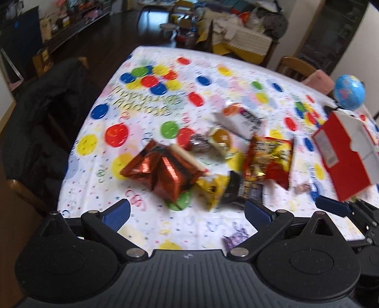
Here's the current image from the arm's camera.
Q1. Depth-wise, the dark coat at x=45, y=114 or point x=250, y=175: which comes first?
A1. point x=250, y=175

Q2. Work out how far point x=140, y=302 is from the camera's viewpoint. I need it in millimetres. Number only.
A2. 36

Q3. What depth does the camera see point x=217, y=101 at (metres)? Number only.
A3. 0.392

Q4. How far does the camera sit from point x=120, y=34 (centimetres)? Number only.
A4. 208.9

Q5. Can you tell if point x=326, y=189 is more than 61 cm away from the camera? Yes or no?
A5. no

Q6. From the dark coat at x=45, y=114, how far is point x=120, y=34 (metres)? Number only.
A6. 2.592

